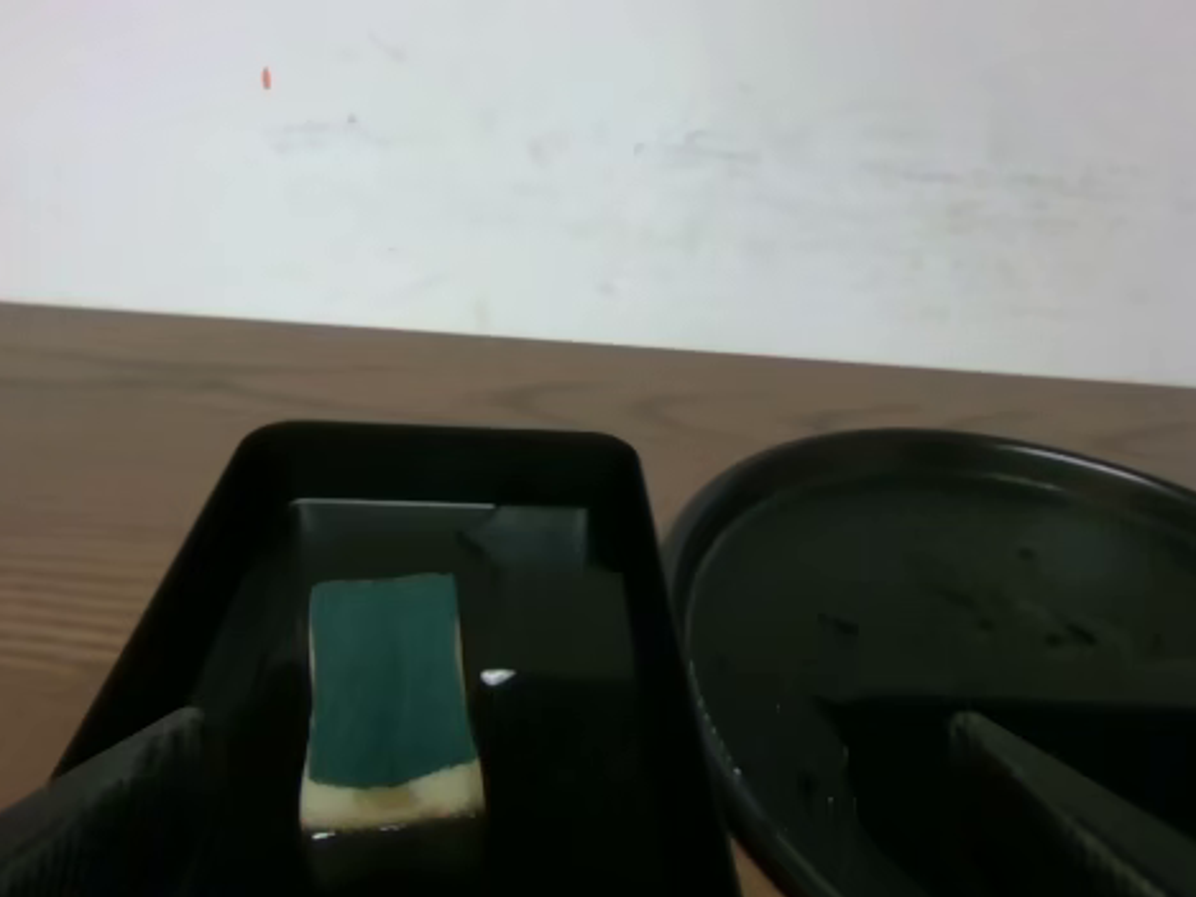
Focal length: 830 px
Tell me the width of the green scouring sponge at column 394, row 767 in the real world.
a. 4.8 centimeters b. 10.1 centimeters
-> a
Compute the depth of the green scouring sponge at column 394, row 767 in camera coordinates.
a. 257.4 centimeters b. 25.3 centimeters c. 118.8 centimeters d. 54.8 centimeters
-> b
